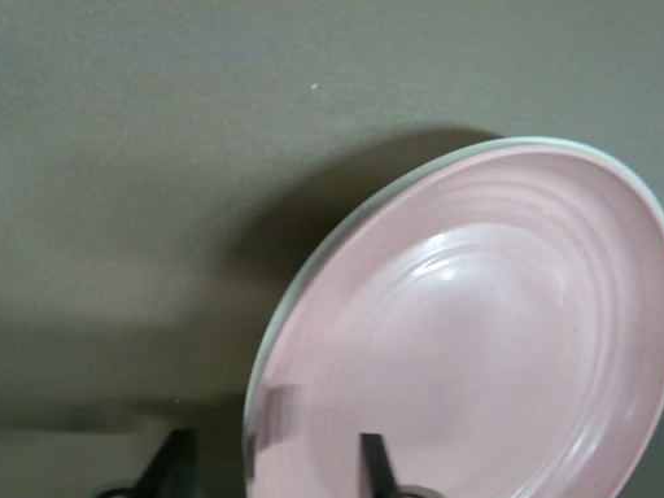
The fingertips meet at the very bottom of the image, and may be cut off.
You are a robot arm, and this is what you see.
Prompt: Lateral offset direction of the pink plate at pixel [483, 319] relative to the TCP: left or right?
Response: right

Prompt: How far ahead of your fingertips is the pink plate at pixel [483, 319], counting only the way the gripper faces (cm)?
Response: roughly 3.1 cm

